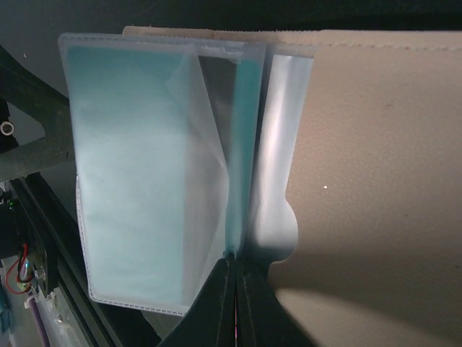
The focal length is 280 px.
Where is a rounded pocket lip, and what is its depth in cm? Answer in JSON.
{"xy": [280, 239], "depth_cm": 7.9}
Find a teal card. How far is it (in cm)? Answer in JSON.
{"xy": [123, 173], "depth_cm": 9.0}
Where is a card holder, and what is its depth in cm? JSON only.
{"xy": [375, 144], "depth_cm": 5.9}
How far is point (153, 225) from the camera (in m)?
0.094
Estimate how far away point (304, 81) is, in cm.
6.7
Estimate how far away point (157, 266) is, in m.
0.099
